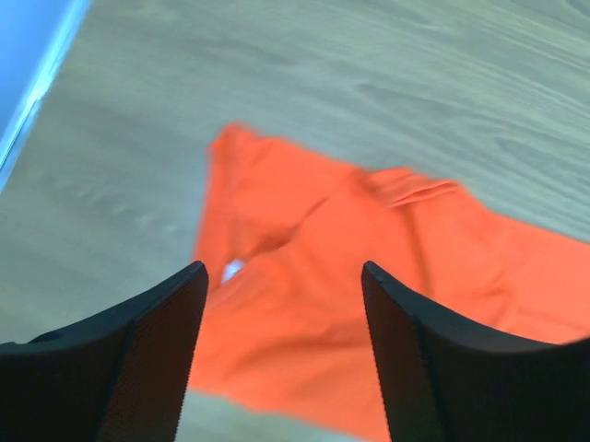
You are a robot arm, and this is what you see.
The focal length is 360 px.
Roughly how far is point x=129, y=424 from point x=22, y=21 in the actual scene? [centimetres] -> about 35.4cm
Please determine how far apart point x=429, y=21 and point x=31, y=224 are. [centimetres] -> about 36.3cm
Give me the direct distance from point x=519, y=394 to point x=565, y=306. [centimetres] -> about 30.0cm
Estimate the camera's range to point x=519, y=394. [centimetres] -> about 5.0cm
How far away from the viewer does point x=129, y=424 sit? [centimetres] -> about 8.2cm
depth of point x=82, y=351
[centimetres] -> about 6.4cm
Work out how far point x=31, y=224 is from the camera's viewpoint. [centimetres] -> about 28.9cm
